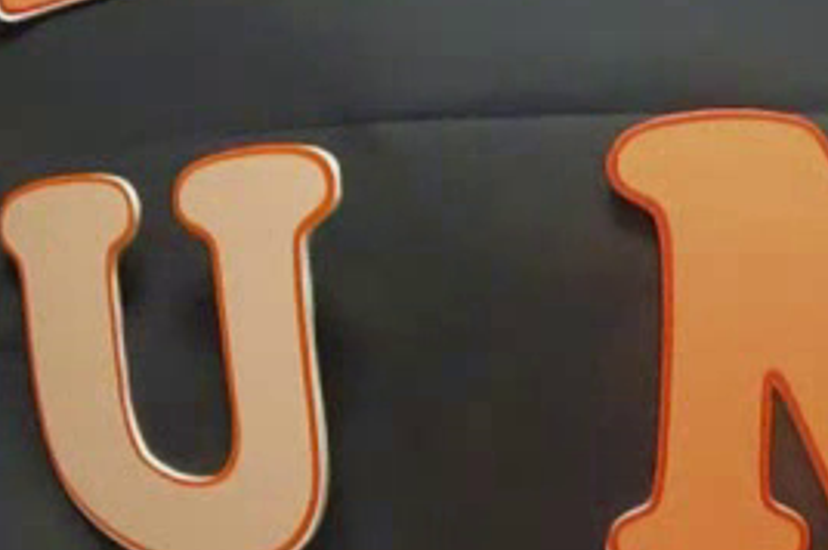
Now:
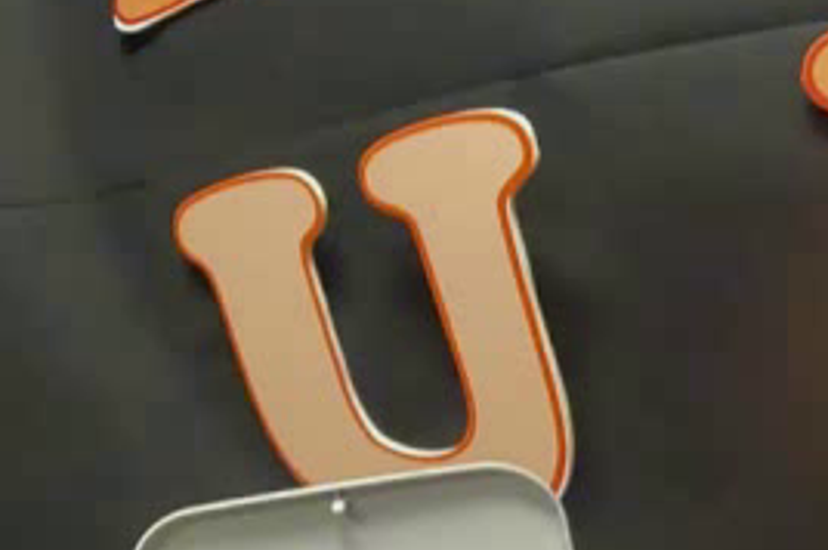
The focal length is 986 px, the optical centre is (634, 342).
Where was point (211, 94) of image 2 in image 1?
[62, 93]
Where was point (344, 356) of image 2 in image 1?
[127, 367]
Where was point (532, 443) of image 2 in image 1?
[289, 483]
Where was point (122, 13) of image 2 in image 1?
[5, 2]
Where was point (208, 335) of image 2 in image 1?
[6, 324]
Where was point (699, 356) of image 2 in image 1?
[455, 420]
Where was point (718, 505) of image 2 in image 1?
out of view
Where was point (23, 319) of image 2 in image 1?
out of view
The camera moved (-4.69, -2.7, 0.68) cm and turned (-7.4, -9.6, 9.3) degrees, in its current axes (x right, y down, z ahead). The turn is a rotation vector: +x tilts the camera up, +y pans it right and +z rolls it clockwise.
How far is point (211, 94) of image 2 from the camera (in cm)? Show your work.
Match in image 1: (62, 93)
Lens distortion: too large to triangulate
Depth ≈ 75.2 cm
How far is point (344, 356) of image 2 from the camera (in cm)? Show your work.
Match in image 1: (127, 367)
Lens distortion: too large to triangulate
Depth ≈ 73.0 cm
